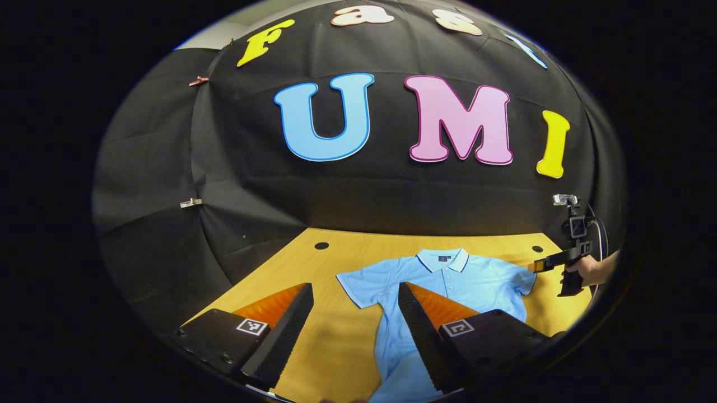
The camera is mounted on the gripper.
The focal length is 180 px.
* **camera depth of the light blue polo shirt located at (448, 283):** 0.377 m.
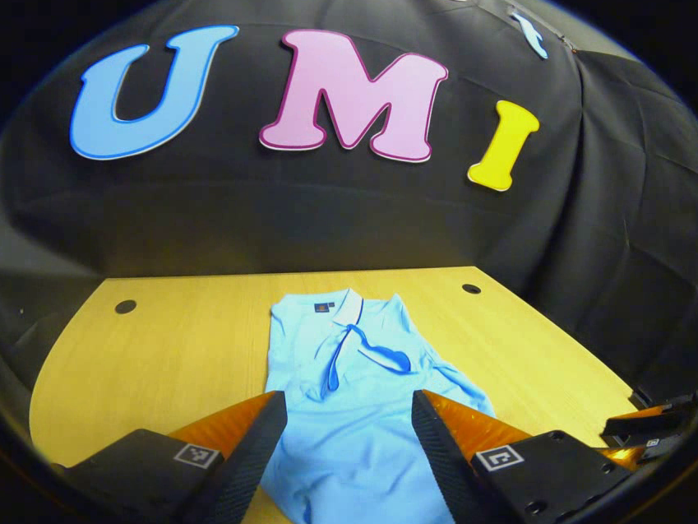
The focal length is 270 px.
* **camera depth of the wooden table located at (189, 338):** 0.361 m.
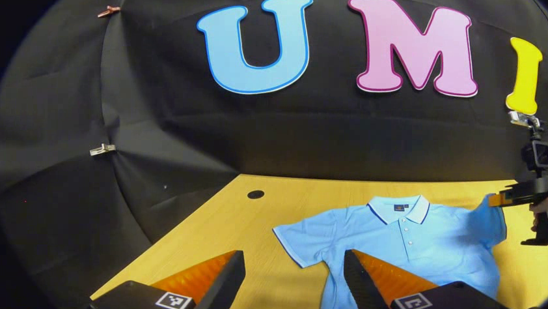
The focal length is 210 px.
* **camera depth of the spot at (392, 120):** 0.469 m.
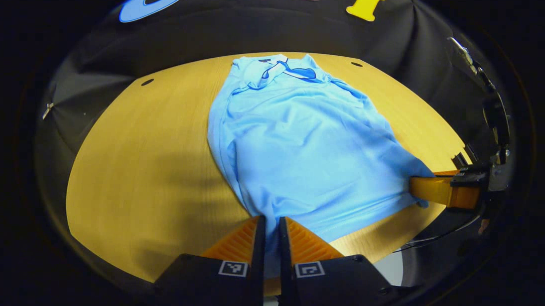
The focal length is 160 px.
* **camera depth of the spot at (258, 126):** 0.223 m.
